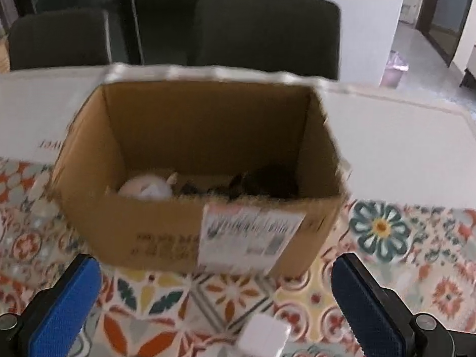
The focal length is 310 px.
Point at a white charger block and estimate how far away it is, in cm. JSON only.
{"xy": [262, 337], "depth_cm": 26.0}
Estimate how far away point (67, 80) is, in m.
0.626
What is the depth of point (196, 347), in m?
0.280
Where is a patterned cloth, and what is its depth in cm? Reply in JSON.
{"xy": [457, 266], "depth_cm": 31.1}
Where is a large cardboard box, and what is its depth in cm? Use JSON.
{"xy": [209, 132], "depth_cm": 36.0}
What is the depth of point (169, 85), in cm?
31.6
